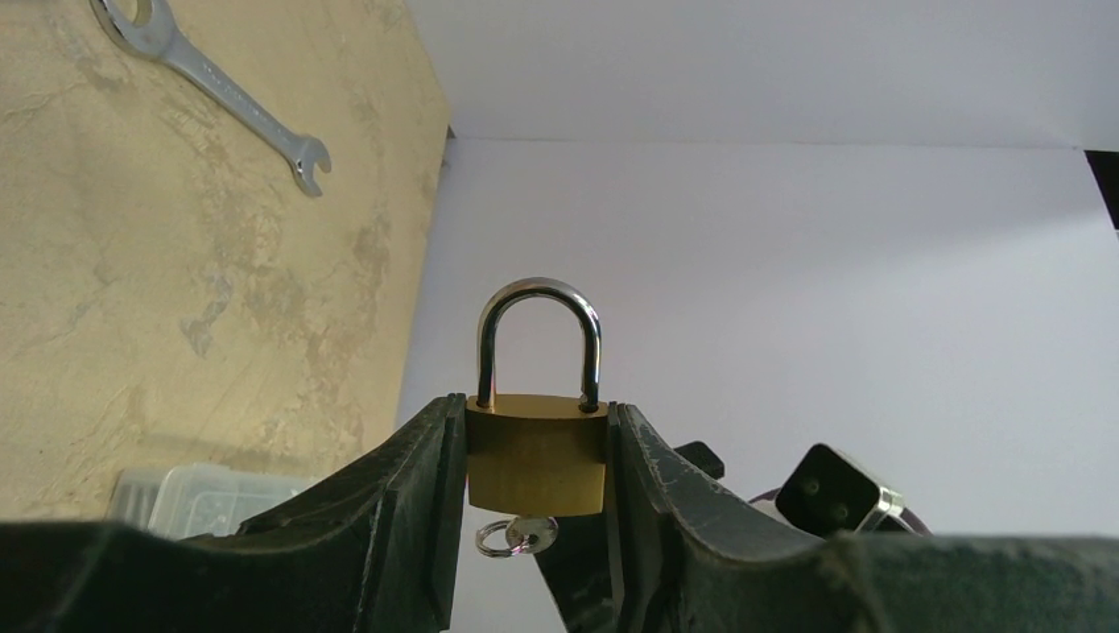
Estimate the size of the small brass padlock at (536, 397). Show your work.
Actual size ~ 6.0 cm
Opposite edges: (532, 514), (541, 278)
Size in the image = sqrt((541 - 532)**2 + (514 - 278)**2) = 236 px
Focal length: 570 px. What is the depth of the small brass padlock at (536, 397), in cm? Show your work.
Distance = focal length * actual size / size in the image = 570 * 6.0 / 236 = 14.5 cm
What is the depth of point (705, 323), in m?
0.761
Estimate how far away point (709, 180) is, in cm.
84.0
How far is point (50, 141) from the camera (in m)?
0.270
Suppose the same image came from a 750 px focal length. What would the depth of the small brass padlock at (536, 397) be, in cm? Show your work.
Distance = focal length * actual size / size in the image = 750 * 6.0 / 236 = 19.1 cm
